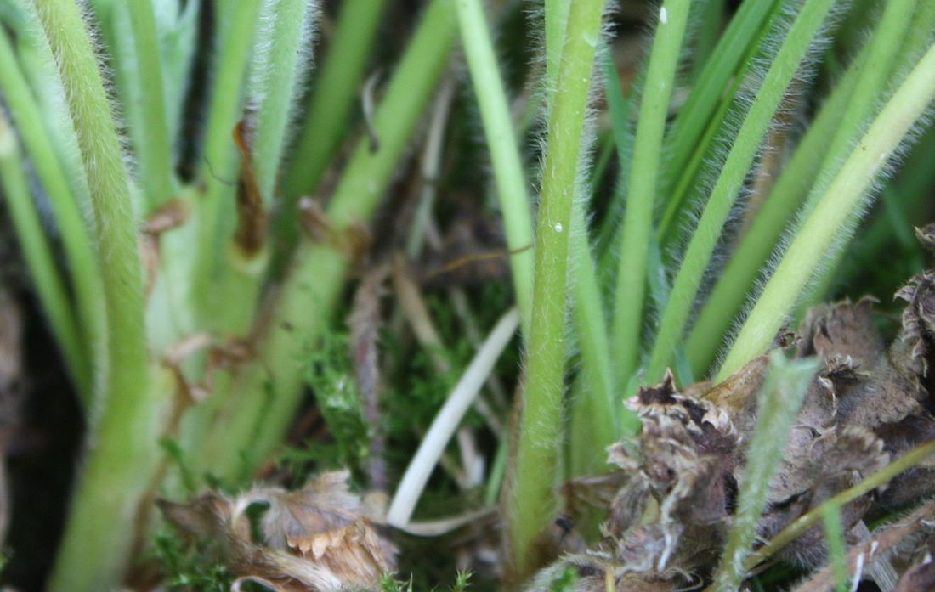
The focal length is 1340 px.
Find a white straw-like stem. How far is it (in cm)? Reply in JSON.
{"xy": [450, 420], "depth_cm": 18.0}
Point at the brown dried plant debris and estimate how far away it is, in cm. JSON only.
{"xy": [291, 536], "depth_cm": 15.9}
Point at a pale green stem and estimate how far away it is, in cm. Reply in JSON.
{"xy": [767, 228], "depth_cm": 16.0}
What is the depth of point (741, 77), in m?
0.154
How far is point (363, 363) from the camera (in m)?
0.185
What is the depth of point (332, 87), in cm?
19.6
